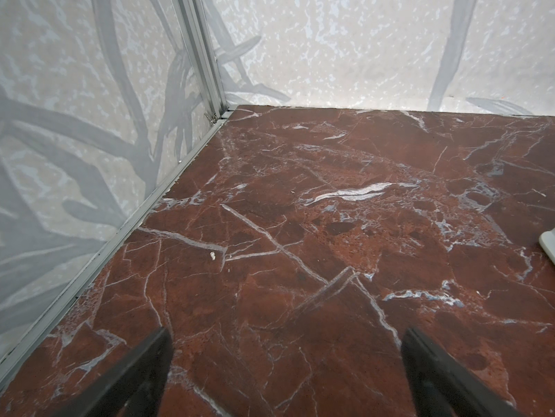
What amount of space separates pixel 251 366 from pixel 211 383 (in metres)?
0.027

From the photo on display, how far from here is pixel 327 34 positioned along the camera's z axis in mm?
355

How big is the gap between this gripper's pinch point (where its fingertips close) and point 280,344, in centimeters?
7.9

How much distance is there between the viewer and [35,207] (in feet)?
0.792

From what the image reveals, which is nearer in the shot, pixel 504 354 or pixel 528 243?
pixel 504 354

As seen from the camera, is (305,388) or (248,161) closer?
(305,388)

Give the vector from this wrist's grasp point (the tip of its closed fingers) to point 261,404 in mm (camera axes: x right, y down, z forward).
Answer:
(-13, 61, 49)

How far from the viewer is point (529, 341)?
144mm

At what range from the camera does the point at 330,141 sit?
0.321 m

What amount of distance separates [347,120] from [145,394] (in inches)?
14.28

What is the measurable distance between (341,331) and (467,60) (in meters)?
0.394

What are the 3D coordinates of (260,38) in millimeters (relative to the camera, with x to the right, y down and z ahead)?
(-27, -262, 386)

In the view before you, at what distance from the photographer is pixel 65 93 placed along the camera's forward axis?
0.253m

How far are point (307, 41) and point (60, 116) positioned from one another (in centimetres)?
33.8

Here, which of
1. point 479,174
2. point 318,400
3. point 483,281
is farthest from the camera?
point 479,174

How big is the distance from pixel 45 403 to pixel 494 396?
0.794 ft

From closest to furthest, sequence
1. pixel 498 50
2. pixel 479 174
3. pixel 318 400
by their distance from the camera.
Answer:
pixel 318 400, pixel 479 174, pixel 498 50

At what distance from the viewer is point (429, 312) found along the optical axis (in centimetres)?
16.3

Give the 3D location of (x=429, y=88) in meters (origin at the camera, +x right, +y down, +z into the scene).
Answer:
(0.242, -0.177, 0.358)

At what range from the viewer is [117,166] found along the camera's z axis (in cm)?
31.6

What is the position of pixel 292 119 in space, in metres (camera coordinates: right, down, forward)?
(0.026, -0.133, 0.373)

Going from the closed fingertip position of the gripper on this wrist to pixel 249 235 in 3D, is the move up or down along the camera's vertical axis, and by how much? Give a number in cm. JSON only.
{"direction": "up", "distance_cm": 2.6}

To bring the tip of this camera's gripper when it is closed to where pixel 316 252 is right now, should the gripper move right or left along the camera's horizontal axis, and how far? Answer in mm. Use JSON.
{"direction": "right", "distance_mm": 32}

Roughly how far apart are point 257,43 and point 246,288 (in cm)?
37.6

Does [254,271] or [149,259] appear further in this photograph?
[149,259]

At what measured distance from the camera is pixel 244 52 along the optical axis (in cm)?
40.9

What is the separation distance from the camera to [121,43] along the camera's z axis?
30.1cm
